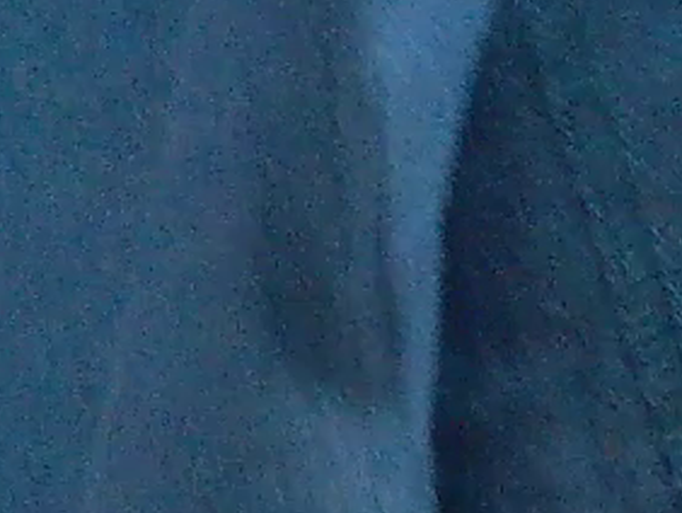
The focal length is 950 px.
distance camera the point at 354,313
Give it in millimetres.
That's 106 millimetres.
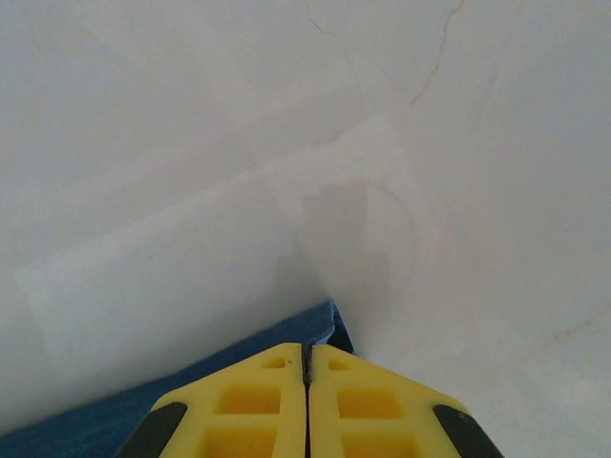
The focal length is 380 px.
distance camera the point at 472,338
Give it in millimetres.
That's 162 millimetres.
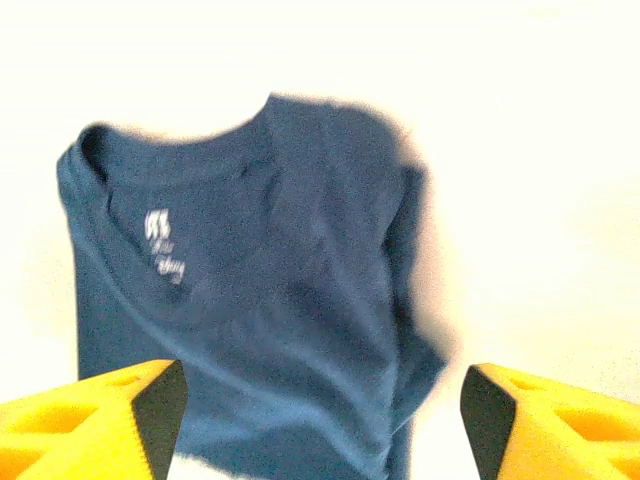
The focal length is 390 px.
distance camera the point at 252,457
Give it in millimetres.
That's 191 millimetres.
